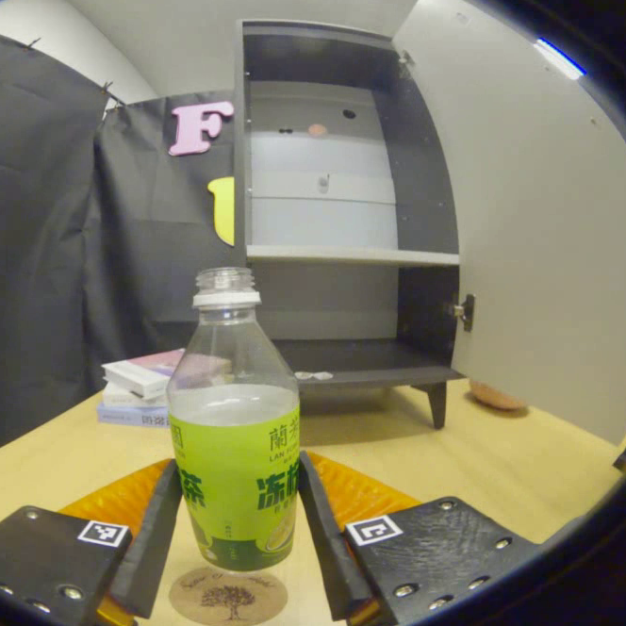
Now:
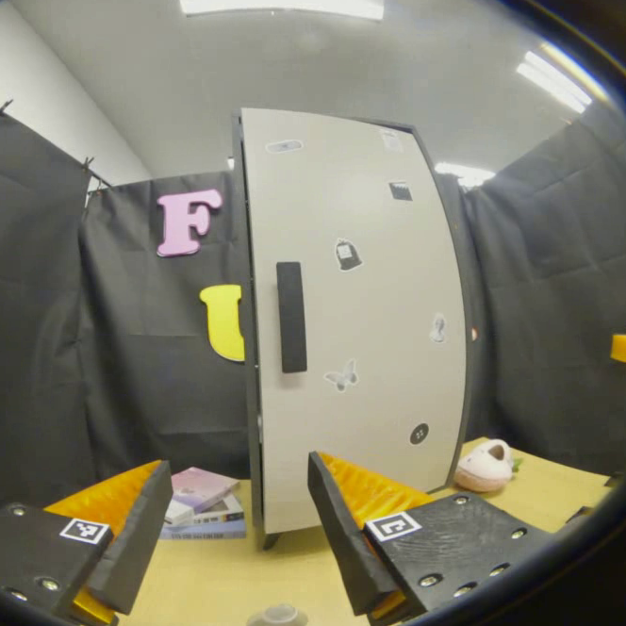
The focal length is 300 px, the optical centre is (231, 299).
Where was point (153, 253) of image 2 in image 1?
[164, 153]
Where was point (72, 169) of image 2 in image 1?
[92, 90]
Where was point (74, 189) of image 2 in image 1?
[93, 106]
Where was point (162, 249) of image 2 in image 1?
[174, 149]
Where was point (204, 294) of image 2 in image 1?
[212, 185]
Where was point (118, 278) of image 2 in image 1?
[129, 173]
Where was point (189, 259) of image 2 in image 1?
[199, 157]
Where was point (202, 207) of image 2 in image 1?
[214, 115]
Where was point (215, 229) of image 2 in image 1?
[226, 133]
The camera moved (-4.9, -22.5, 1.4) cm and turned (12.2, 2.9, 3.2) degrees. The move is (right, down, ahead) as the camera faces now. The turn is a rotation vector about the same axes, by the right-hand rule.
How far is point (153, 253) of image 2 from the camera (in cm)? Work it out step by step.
In image 1: (164, 153)
Lens distortion: too large to triangulate
Depth by eye ≈ 119.5 cm
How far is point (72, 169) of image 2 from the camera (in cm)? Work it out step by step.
In image 1: (92, 90)
Lens distortion: too large to triangulate
Depth by eye ≈ 117.7 cm
